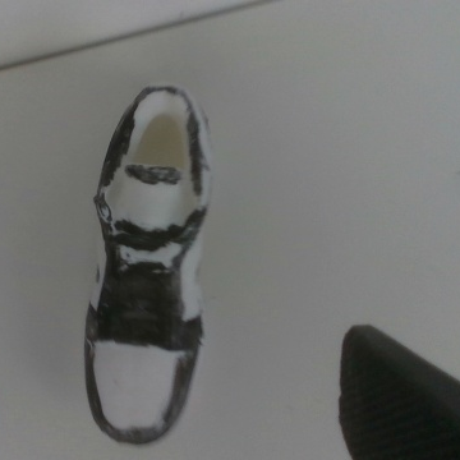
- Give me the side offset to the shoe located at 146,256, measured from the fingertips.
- left 0.5cm
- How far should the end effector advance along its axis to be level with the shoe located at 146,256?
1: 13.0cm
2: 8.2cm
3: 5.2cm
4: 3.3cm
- 1
